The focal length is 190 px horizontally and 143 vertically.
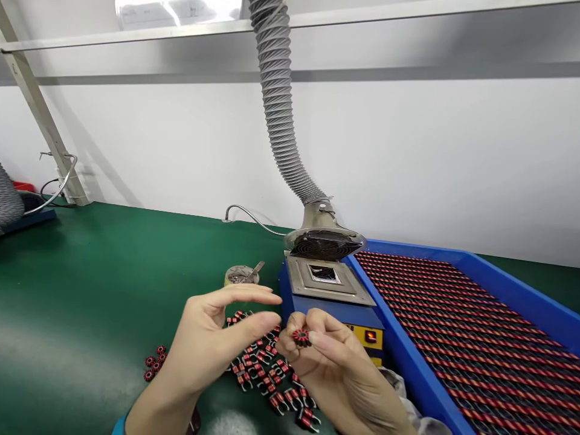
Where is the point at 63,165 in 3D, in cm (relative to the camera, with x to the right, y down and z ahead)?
(-93.3, -30.1, 53.1)

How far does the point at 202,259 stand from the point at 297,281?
0.523 metres

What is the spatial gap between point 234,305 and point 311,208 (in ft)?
1.291

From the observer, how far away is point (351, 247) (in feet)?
1.650

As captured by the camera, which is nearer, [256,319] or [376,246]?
[256,319]

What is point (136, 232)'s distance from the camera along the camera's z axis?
74.0cm

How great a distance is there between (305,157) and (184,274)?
0.785 m

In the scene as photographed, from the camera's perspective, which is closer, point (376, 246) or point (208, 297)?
point (208, 297)

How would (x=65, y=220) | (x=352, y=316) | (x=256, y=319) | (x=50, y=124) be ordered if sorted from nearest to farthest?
(x=256, y=319), (x=352, y=316), (x=50, y=124), (x=65, y=220)

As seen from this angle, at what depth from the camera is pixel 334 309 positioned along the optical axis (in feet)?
1.310

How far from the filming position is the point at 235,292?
0.165 metres

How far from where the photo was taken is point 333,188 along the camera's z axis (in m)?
0.796

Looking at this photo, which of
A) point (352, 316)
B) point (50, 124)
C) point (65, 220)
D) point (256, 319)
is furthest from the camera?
point (65, 220)

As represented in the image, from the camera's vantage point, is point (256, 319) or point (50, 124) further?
point (50, 124)

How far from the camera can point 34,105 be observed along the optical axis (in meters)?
0.381

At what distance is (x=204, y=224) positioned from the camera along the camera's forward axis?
81.5cm

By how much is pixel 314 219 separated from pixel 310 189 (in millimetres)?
130

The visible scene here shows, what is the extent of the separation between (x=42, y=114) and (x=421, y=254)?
1450mm

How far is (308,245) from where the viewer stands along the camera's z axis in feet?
1.624

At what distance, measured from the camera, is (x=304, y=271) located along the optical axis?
452 millimetres

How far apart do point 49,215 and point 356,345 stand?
1.063 m

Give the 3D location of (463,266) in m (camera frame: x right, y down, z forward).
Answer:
(0.481, 0.196, 0.790)

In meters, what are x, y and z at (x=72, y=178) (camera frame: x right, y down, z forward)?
(-0.947, -0.240, 0.576)
